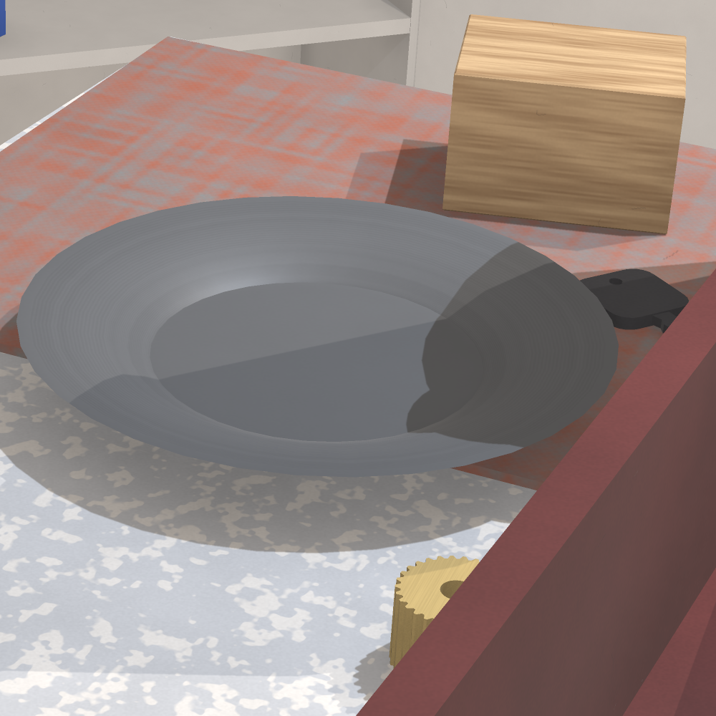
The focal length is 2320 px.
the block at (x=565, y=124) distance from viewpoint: 67.2cm
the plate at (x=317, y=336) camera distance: 60.5cm
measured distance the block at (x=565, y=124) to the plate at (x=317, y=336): 11.5cm
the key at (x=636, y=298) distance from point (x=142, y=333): 13.8cm
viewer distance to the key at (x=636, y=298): 63.7cm
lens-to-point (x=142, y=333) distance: 59.8cm
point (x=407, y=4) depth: 187.6cm
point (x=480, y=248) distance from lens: 63.7cm
